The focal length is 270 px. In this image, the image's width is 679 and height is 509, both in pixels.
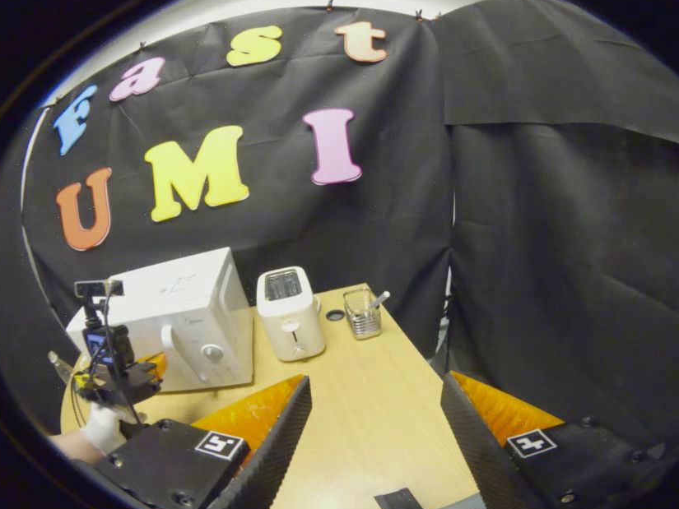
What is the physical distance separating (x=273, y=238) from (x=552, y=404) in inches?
48.05

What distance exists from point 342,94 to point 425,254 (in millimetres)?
783

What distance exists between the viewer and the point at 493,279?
823 mm

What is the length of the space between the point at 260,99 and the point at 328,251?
2.296ft

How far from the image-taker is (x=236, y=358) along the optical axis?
0.465 meters

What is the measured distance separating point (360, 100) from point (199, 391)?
3.667 ft

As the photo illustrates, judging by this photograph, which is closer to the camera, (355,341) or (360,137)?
(355,341)

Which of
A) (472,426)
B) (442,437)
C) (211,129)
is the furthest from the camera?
(211,129)

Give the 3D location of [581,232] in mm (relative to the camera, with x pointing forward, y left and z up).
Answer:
(449, -610, 87)

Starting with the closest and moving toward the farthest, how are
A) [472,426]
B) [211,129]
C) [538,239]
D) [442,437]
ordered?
1. [472,426]
2. [442,437]
3. [538,239]
4. [211,129]

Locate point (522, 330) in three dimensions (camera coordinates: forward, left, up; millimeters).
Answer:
(701, -627, -285)

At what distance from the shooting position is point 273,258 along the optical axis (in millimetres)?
920

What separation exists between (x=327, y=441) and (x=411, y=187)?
0.930 metres

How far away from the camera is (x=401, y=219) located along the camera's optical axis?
37.98 inches

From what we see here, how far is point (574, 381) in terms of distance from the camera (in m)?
0.457

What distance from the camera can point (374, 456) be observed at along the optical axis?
30.4cm

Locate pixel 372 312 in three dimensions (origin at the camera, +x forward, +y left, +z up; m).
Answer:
(0.635, -0.082, -0.166)

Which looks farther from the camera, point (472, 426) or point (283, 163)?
point (283, 163)

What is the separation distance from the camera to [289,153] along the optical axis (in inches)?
32.39

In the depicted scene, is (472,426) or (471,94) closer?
(472,426)

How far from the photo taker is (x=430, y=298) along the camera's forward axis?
112.1cm

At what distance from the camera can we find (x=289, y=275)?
0.707 m

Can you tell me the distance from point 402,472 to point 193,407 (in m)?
0.471
